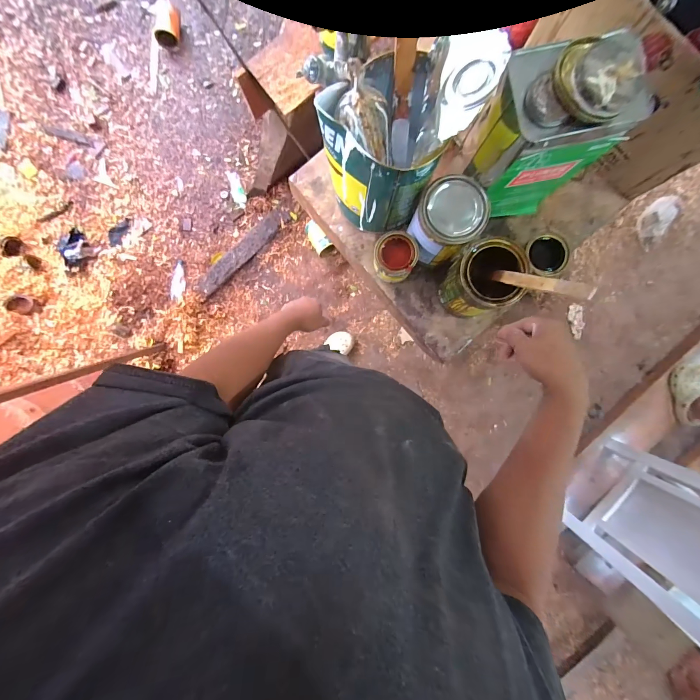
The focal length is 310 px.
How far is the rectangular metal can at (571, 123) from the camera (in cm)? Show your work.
Edges: (464, 173), (637, 35)
Real size ≈ 32.4 cm
Size in the image = √((637 − 464)² + (173 − 35)²) = 221 px
Distance = focal length × real size ÷ size in the image = 310 × 32.4 ÷ 221 = 45.4 cm
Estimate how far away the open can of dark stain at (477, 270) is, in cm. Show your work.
Edges: (438, 290), (524, 290)
Real size ≈ 14.6 cm
Size in the image = 524 − 438 = 86 px
Distance = focal length × real size ÷ size in the image = 310 × 14.6 ÷ 86 = 52.6 cm
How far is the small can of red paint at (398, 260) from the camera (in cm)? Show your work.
Edges: (395, 230), (395, 283)
Real size ≈ 9.4 cm
Size in the image = 283 − 230 = 53 px
Distance = focal length × real size ÷ size in the image = 310 × 9.4 ÷ 53 = 55.0 cm
